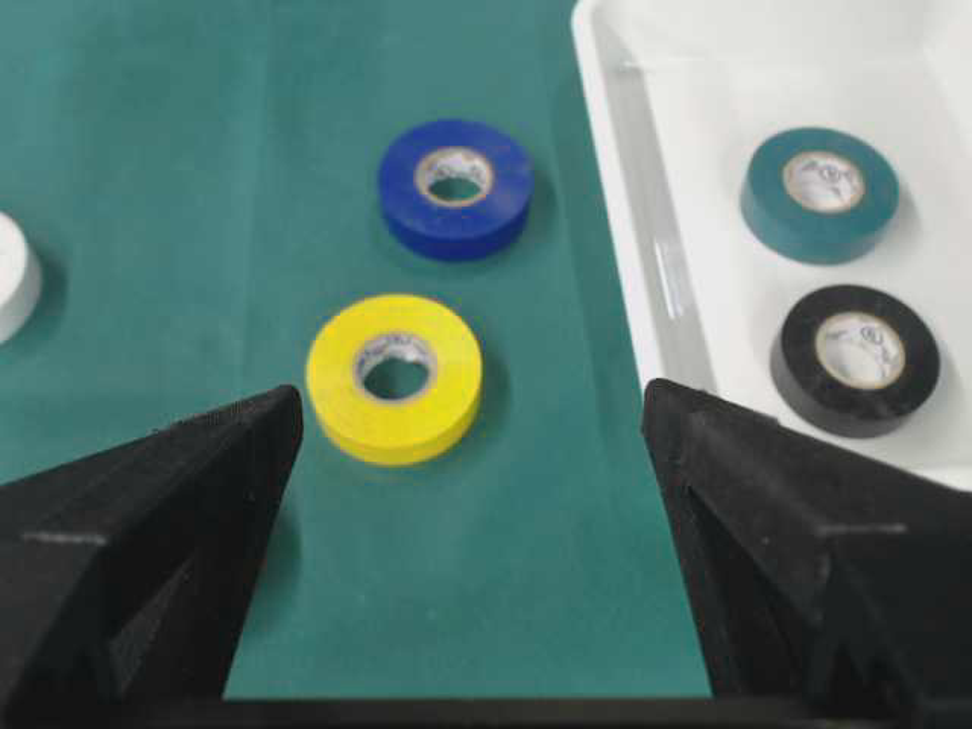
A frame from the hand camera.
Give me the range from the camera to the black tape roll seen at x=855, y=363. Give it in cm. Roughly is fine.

42

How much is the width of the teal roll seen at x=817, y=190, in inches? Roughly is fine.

3

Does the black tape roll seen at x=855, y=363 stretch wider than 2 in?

yes

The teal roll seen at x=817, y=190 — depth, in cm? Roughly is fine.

46

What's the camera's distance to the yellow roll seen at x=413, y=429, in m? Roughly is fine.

0.40

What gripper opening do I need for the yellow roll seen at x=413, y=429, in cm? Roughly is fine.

7

